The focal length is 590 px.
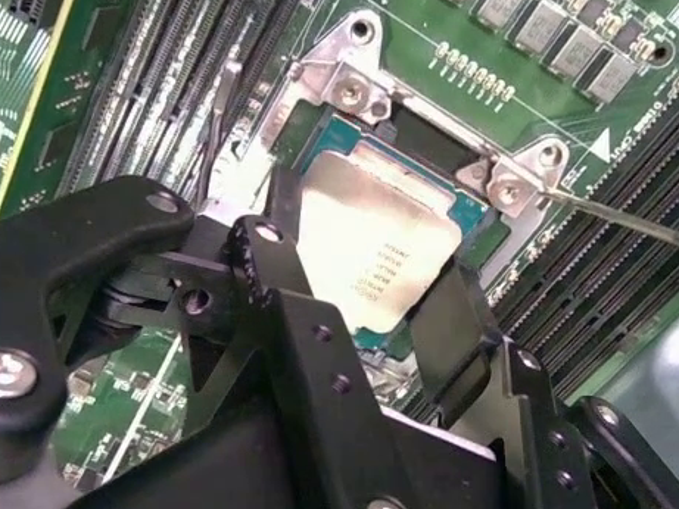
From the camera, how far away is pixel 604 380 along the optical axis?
17.7cm

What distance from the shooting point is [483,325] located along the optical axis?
0.420 ft

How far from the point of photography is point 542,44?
0.133m

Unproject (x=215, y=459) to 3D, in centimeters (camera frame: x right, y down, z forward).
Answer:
(-1.5, 2.5, 6.9)

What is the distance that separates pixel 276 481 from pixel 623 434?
0.245 ft

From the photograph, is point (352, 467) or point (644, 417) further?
point (644, 417)

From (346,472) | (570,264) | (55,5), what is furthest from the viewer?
(570,264)

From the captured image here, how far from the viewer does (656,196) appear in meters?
0.149

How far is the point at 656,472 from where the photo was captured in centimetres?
10.4

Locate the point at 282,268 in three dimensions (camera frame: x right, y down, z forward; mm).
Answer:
(-10, 3, 106)

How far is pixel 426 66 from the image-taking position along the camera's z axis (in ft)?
0.465

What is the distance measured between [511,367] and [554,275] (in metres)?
0.057

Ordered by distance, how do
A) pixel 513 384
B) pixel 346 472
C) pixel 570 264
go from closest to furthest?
pixel 346 472
pixel 513 384
pixel 570 264

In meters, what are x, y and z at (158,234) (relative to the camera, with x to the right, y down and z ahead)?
(-0.031, -0.003, 0.100)

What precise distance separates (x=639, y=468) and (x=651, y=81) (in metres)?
0.091

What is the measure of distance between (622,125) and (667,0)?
0.094 feet

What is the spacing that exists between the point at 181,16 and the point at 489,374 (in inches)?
4.21

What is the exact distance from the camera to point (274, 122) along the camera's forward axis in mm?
148

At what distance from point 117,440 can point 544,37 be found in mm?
181

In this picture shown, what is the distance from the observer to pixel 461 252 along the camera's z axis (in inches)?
6.23

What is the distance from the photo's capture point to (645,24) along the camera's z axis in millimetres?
136

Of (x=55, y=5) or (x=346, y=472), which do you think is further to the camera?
(x=55, y=5)

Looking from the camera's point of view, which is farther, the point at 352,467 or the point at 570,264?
the point at 570,264
